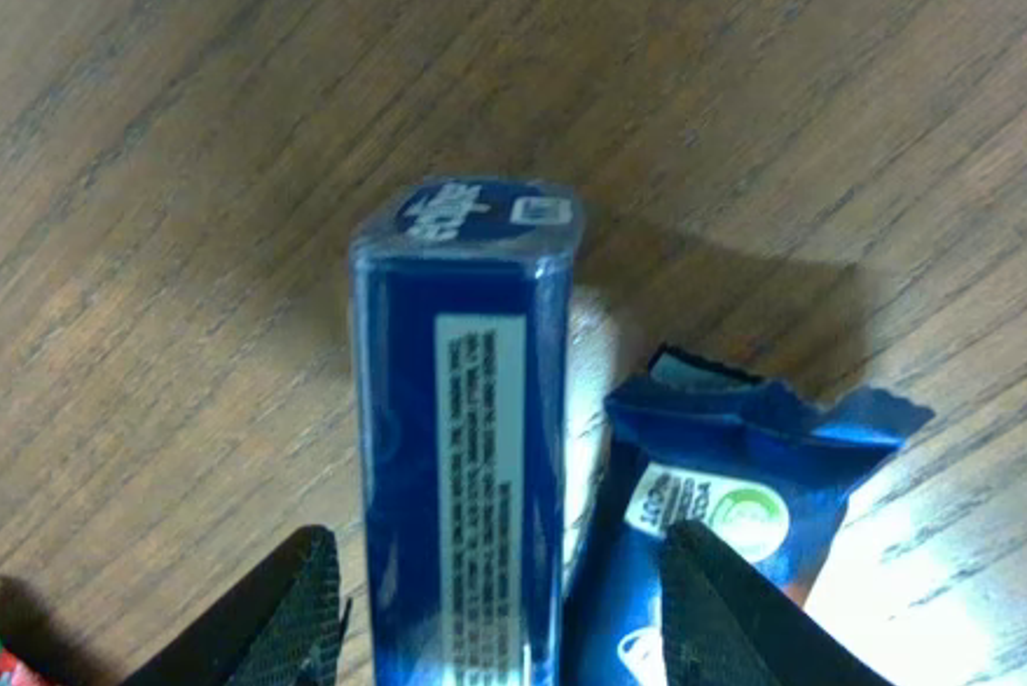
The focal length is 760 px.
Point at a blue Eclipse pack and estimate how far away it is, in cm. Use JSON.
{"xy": [464, 256], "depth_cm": 6.6}
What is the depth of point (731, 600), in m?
0.07
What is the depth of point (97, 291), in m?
0.12
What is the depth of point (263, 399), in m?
0.12
